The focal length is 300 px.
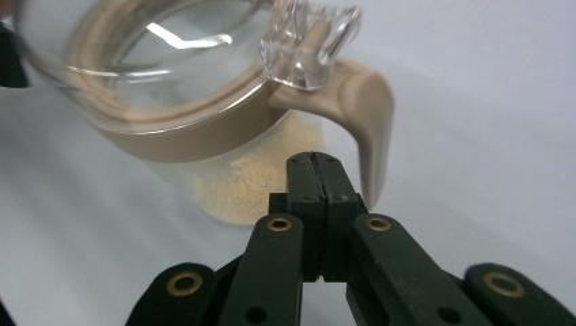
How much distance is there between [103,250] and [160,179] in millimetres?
49

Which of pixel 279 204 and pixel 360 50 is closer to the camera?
pixel 279 204

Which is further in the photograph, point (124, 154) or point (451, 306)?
point (124, 154)

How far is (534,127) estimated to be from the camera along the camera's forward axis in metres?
0.149

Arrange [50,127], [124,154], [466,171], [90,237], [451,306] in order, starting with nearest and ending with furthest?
[451,306]
[466,171]
[90,237]
[124,154]
[50,127]

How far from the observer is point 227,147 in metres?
0.072

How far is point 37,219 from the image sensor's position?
184 mm

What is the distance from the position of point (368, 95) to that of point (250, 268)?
4.5 centimetres

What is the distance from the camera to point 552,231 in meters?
0.127

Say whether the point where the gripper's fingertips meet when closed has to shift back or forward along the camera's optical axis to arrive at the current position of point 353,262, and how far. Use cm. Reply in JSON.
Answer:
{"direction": "back", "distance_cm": 4.0}

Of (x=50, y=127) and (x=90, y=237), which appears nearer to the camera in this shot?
(x=90, y=237)

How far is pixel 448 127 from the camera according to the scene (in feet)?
0.521

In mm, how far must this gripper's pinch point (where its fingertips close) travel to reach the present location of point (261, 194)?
52

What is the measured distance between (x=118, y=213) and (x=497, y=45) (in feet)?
0.817

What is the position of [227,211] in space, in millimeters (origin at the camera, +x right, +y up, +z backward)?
(-32, -26, -159)

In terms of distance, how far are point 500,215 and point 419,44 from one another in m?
0.116

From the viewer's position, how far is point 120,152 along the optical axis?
0.642 ft

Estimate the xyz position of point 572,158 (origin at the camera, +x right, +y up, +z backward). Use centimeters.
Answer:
(13.5, 0.2, -13.9)

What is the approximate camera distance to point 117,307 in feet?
0.487

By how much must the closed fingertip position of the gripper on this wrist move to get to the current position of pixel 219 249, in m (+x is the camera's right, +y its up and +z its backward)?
(-0.044, -0.038, -0.040)

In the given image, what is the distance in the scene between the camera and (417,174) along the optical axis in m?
0.150

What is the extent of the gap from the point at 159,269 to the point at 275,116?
12.3 cm

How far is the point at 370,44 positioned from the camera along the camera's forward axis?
0.198 metres

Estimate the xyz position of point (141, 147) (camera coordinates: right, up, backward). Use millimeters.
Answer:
(-42, 4, -85)

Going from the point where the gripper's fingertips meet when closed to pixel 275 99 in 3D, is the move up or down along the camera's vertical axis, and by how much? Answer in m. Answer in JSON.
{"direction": "up", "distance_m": 0.023}

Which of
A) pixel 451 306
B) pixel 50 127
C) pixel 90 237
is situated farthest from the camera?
pixel 50 127

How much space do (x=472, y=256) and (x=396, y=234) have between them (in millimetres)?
86
